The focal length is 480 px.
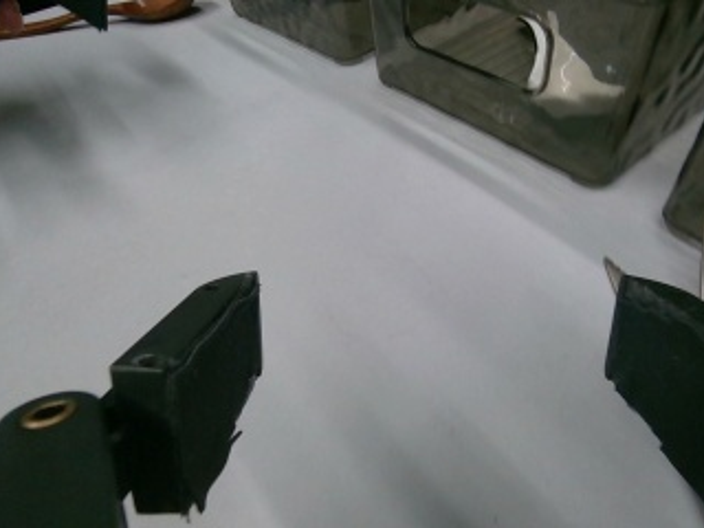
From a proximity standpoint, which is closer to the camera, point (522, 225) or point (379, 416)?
point (379, 416)

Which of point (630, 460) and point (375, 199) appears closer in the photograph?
point (630, 460)

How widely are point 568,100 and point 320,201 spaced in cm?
11.1

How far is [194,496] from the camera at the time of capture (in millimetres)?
69

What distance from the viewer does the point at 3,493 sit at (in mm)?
51

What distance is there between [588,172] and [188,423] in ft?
0.597

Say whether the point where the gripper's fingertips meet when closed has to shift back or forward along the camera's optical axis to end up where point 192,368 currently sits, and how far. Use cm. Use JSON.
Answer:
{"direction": "back", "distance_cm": 4.3}

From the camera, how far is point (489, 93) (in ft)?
0.689

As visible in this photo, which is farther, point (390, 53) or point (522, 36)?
point (522, 36)

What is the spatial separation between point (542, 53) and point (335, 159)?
0.341 feet

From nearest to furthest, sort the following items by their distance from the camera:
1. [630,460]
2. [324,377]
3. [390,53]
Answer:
[630,460]
[324,377]
[390,53]

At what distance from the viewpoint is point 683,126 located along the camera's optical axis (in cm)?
20.9

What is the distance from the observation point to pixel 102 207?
24.2cm

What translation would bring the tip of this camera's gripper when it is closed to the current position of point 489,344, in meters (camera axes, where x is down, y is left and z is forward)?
(0.020, -0.028, 0.044)

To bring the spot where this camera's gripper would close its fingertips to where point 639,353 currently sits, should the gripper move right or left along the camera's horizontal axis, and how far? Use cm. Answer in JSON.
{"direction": "right", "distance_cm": 3.6}

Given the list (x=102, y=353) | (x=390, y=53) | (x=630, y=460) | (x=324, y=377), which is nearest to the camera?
(x=630, y=460)

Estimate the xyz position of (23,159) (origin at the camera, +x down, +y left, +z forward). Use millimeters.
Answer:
(-60, 187, 285)

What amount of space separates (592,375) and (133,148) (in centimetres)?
25.6

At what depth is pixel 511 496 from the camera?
125 mm

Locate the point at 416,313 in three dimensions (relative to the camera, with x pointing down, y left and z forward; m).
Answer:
(0.018, -0.023, 0.169)

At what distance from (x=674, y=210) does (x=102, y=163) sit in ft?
0.905

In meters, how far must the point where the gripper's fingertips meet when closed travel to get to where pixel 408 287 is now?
0.066

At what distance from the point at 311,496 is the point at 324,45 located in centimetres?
26.1

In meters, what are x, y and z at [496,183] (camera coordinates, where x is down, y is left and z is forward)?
(-0.035, -0.063, 0.205)

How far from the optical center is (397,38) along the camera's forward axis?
9.49 inches

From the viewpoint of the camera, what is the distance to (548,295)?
163mm

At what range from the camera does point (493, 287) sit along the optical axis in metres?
0.170
